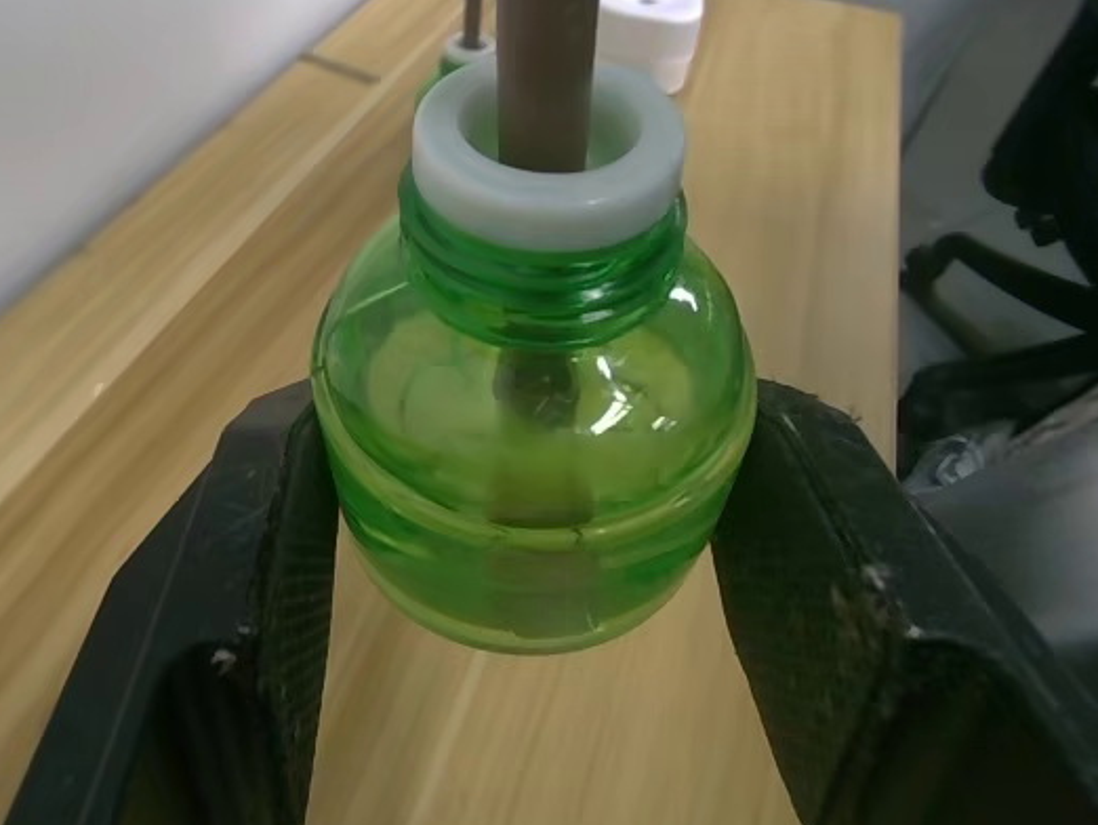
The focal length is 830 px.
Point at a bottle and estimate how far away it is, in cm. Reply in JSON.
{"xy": [535, 386], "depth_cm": 6.8}
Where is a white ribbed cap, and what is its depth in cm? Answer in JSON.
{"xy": [596, 207], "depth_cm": 6.0}
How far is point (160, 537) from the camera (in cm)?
6.6
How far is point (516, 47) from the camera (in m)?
0.06
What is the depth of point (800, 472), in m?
0.07
